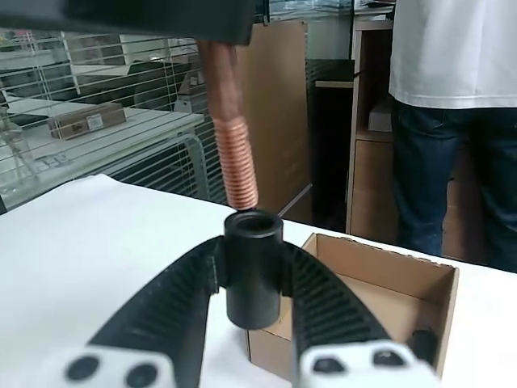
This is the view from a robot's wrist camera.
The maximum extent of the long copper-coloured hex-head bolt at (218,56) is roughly 6 cm.
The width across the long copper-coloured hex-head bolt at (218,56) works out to 1 cm.
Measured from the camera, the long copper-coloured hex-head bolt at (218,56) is 10 cm away.
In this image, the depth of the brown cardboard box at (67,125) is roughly 105 cm.
